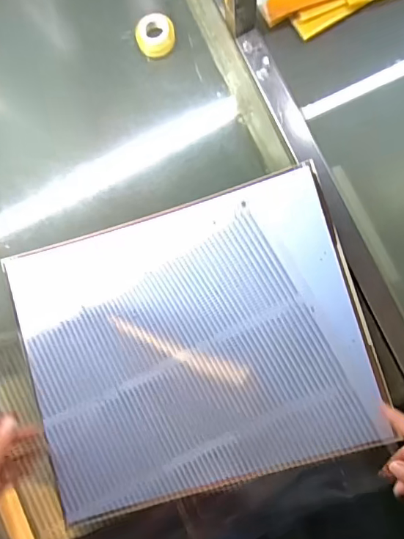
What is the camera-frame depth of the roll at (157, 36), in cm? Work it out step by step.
Edge pixels: (155, 12), (155, 59)
Physical size across the view ≈ 6.0 cm
Size in the image = 59 - 12 = 47 px
Focal length ≈ 440 px
Depth = focal length * physical size / size in the image = 440 * 6.0 / 47 = 56.2 cm
